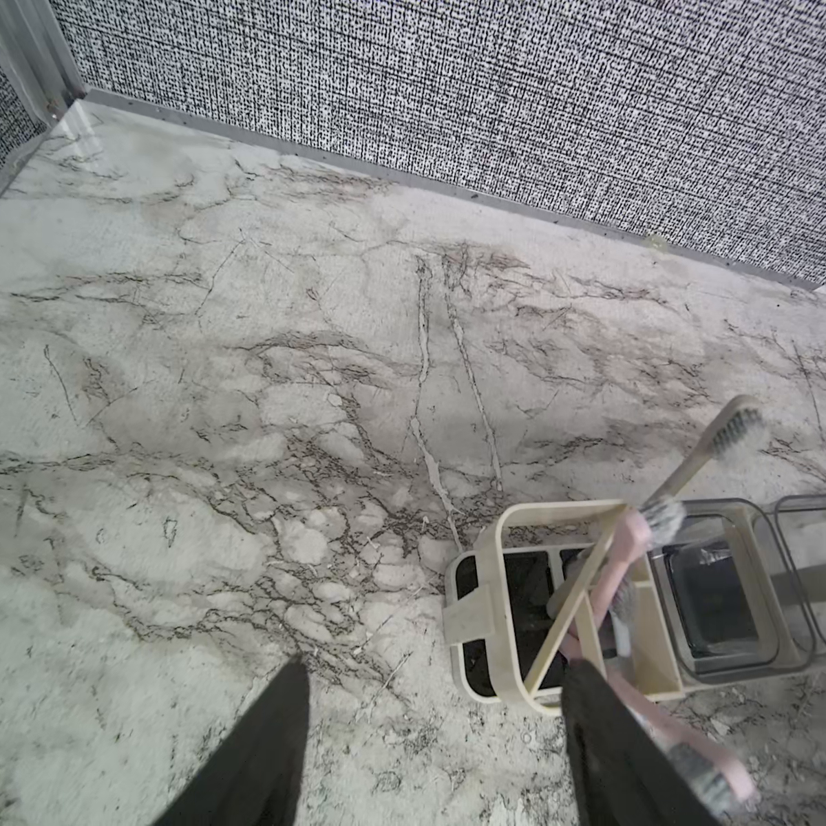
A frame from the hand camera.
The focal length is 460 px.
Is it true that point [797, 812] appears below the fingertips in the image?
yes
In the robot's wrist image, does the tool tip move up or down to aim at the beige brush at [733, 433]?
up
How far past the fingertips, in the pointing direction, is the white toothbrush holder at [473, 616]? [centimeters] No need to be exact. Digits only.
10
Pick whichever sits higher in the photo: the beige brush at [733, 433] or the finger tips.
the beige brush at [733, 433]
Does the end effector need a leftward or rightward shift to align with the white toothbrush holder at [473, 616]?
right
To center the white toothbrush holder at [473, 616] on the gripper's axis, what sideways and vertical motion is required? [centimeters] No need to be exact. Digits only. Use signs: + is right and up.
2, -9
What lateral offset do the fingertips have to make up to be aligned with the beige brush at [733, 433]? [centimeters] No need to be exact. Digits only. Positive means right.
10
